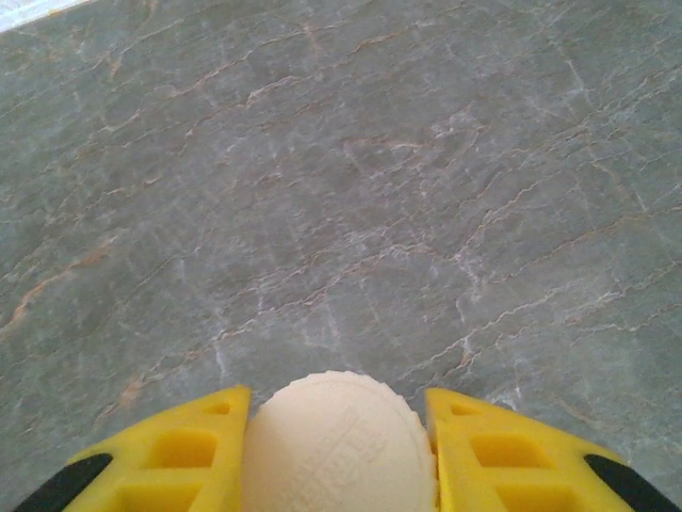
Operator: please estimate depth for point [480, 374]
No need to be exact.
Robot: 20cm
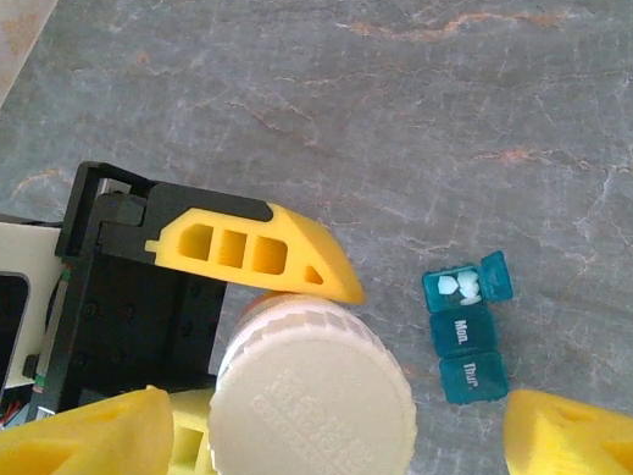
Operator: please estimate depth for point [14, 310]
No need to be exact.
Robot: 14cm
